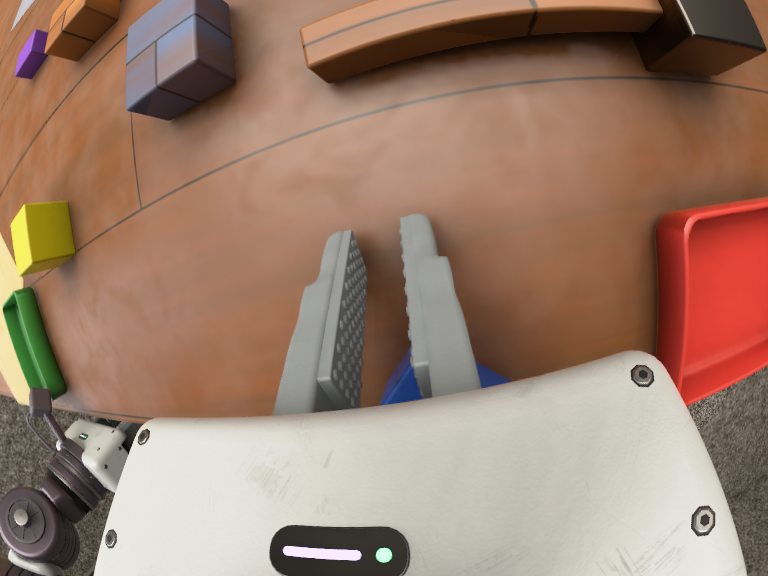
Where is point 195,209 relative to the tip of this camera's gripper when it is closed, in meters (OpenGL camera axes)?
(-0.098, 0.014, -0.006)

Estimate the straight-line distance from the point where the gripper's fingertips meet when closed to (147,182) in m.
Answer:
0.142

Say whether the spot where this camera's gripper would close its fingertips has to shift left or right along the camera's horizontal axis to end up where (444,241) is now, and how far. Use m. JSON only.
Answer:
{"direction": "right", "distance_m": 0.025}

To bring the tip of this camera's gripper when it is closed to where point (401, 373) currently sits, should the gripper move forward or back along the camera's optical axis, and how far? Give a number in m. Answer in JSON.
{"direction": "back", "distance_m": 0.020}

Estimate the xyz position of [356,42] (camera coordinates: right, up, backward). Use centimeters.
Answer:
(-1.0, 9.1, -9.8)

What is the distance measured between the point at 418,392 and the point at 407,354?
0.068ft

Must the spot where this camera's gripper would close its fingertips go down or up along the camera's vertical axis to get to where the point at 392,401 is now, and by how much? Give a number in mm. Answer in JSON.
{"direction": "down", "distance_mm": 71}

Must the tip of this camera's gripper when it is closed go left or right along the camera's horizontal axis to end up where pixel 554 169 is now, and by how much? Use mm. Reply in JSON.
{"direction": "right", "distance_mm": 71}

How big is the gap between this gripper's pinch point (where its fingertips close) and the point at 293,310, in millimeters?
57

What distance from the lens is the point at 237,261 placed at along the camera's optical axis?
0.151 metres

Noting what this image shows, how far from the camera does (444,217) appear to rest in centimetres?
13.1

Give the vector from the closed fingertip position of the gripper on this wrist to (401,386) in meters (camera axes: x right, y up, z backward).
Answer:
(0.007, -0.064, 0.022)

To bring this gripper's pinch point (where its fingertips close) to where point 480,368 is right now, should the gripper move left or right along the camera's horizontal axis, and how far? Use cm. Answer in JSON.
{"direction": "right", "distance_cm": 4.2}

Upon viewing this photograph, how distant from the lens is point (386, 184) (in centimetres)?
13.2

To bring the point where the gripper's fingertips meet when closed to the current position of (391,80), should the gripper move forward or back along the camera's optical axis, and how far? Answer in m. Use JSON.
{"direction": "back", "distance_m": 0.023}

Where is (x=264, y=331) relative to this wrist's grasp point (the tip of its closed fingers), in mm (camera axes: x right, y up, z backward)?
(-59, -48, -13)

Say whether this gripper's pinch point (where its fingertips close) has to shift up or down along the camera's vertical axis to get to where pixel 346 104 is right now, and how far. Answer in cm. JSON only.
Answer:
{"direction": "up", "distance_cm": 5.3}

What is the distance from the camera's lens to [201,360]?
16.9 cm

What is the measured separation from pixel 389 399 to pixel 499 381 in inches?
1.90
